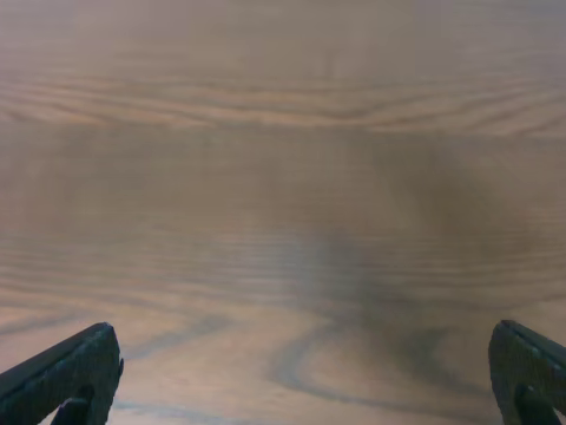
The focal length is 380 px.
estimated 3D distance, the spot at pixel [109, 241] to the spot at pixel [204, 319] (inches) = 4.0
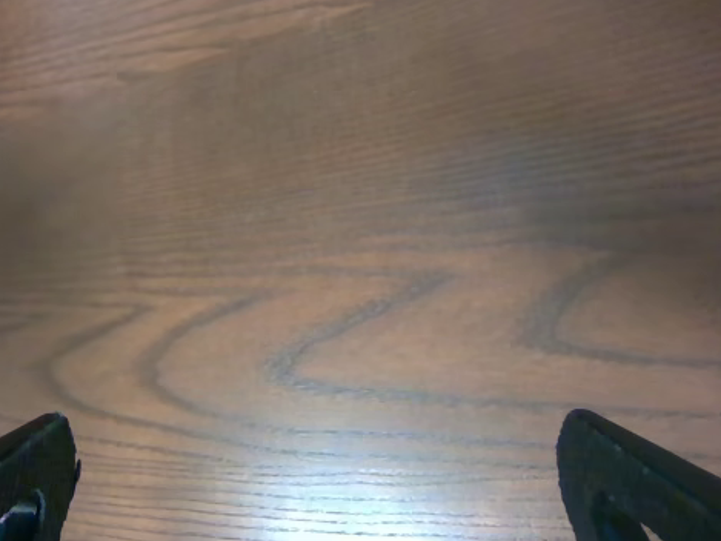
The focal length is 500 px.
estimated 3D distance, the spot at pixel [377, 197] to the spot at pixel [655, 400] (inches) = 6.5
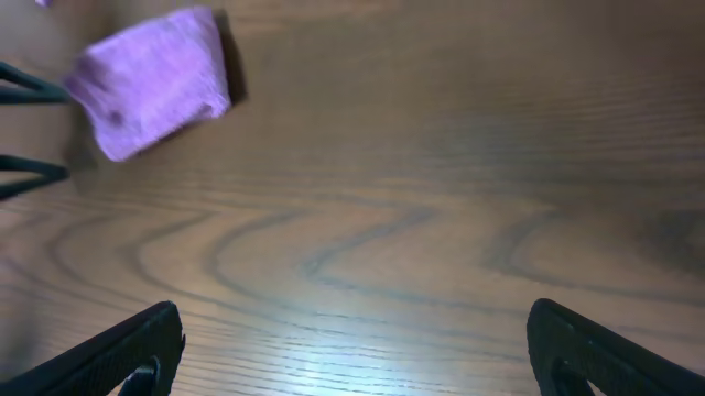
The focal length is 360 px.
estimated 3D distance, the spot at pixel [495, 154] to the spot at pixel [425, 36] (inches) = 4.5
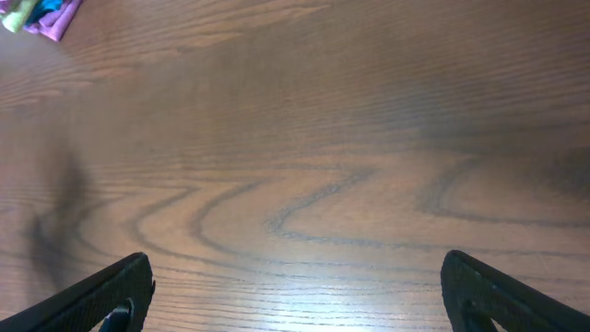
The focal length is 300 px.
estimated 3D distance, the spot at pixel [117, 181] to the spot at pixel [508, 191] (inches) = 16.6
